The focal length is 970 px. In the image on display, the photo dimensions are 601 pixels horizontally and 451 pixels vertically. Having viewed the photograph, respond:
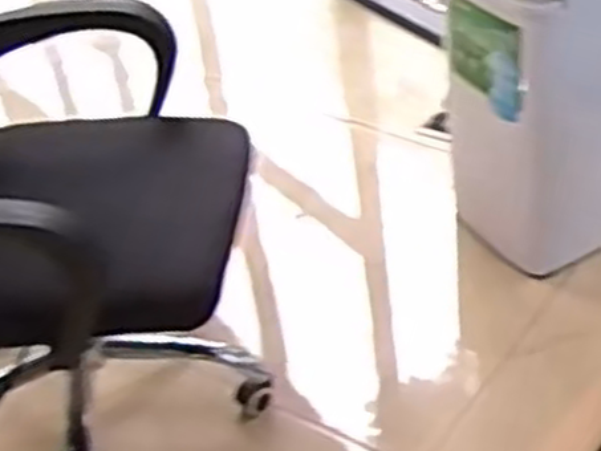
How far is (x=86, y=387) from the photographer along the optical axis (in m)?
1.53

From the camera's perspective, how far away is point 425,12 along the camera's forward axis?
2.84 metres

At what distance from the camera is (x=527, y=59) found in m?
1.51

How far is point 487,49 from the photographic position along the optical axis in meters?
1.58

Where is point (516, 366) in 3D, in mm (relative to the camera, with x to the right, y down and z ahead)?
(349, 229, 1530)

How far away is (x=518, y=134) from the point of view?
5.308 feet

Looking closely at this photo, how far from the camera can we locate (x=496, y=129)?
1.66 metres

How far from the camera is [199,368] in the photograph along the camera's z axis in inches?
62.25

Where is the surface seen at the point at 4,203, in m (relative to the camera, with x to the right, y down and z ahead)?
(-0.319, -0.025, 1.207)

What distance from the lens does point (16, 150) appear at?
1.55 m

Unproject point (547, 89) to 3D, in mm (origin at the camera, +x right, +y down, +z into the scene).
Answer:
(400, -221, 1529)

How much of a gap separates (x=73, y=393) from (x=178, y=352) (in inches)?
6.93

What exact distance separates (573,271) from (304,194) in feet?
2.98

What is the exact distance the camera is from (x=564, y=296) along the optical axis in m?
1.67
